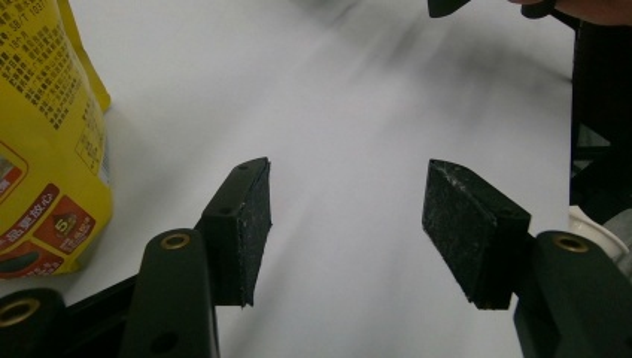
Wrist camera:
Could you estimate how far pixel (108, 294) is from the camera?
0.064 metres
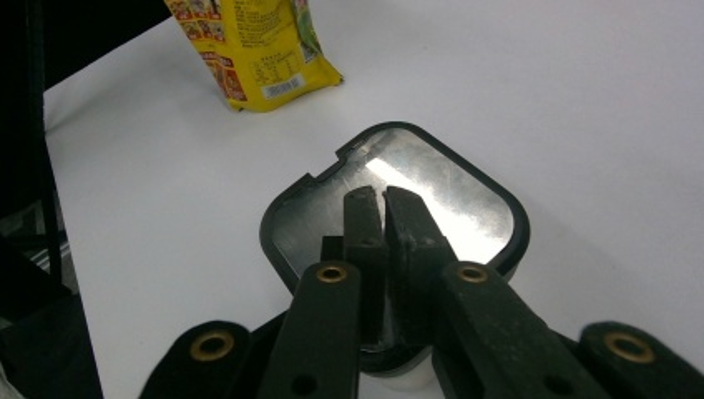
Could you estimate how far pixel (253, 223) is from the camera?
0.243 metres
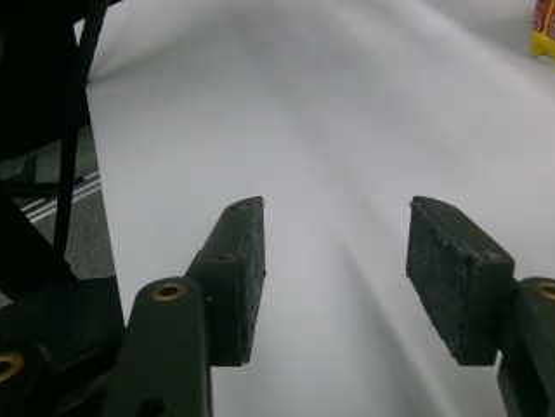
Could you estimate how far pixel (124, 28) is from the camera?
0.324 metres
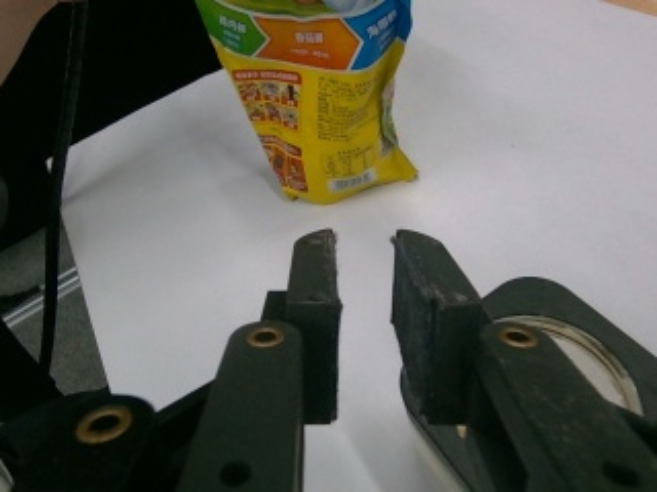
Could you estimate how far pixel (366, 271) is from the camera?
0.283 metres
